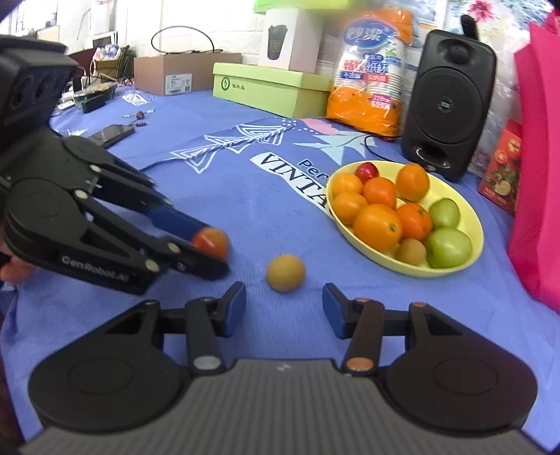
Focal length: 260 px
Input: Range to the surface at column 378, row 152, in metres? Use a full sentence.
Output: From the viewpoint of this photo, the surface at column 378, row 152 is 0.373 m away.
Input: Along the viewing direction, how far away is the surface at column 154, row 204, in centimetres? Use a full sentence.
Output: In camera coordinates, the surface at column 154, row 204 has a depth of 17.0 cm.
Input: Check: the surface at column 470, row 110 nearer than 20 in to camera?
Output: Yep
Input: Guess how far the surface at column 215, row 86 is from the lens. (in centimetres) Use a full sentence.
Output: The z-distance from the camera to the surface at column 215, row 86 is 57.5 cm.
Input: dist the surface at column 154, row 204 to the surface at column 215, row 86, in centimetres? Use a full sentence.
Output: The surface at column 154, row 204 and the surface at column 215, row 86 sit about 53.1 cm from each other.
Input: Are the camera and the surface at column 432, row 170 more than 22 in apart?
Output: Nope
